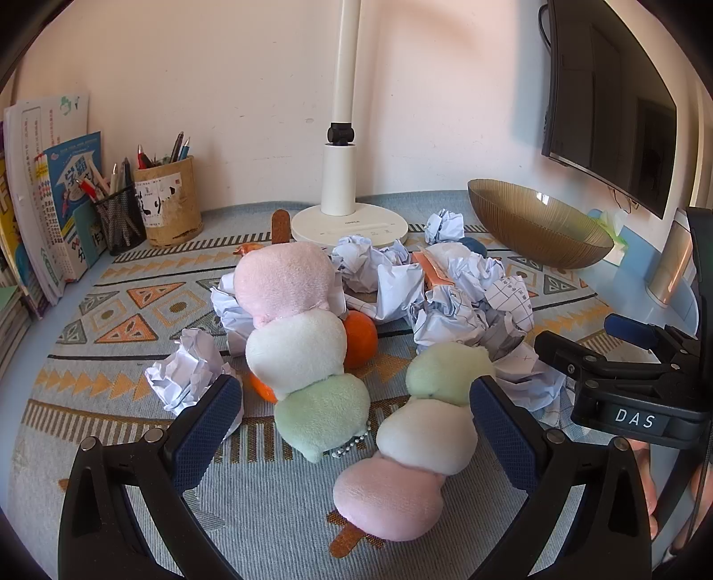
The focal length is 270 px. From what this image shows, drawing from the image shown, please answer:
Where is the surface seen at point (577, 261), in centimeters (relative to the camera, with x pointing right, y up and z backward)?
(29.4, 4.7, -26.8)

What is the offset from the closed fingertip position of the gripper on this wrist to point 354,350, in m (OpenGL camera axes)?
(0.001, 0.002, -0.038)

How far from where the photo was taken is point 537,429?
0.207 ft

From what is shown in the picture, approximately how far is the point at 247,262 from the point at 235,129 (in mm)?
333

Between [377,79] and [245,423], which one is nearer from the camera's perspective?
[245,423]

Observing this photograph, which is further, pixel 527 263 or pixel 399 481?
pixel 527 263

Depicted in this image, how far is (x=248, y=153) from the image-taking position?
0.36m

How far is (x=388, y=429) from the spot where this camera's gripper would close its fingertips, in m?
0.04

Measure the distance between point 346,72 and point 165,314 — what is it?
0.35m

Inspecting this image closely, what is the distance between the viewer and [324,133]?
0.37m

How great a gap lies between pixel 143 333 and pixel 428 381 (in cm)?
23.9

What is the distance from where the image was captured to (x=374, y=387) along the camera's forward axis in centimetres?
17.5

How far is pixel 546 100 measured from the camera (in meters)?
0.35

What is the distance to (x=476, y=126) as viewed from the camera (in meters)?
0.39

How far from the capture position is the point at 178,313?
0.719 feet

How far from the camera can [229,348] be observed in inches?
6.89

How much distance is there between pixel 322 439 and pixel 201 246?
0.32 metres

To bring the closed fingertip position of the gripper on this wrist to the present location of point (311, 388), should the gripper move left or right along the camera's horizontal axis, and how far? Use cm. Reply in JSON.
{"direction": "left", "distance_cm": 2.0}

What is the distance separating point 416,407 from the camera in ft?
0.38

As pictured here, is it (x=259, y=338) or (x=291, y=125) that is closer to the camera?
(x=259, y=338)

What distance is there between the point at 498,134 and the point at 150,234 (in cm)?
62.3

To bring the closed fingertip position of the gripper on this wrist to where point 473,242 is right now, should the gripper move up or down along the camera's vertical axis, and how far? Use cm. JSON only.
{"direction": "up", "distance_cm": 9.5}

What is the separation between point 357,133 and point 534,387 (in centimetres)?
40.8

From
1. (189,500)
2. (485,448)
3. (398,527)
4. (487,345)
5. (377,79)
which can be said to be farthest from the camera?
(377,79)

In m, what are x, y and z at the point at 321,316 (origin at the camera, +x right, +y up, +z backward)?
(-0.016, -0.009, -0.135)

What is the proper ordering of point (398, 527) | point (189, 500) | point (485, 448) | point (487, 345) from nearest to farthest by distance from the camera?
point (398, 527) → point (189, 500) → point (485, 448) → point (487, 345)

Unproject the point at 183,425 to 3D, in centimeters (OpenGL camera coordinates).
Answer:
(-5.3, -4.0, -6.7)
